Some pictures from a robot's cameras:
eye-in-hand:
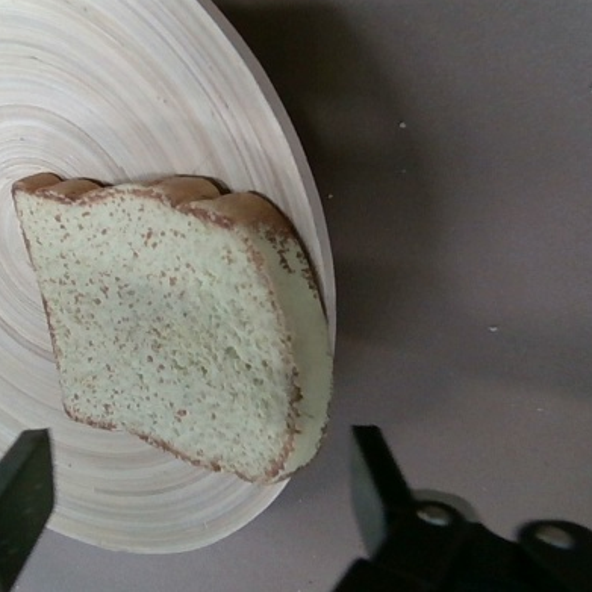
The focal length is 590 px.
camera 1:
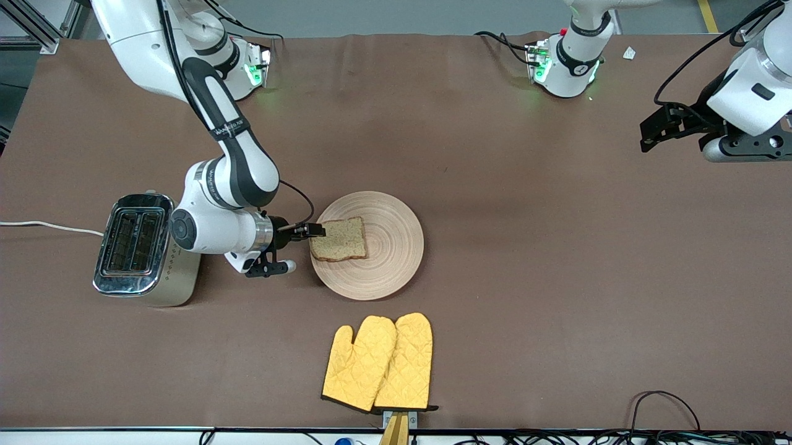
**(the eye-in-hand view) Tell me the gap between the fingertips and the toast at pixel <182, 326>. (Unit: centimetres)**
Around 5.4 cm.

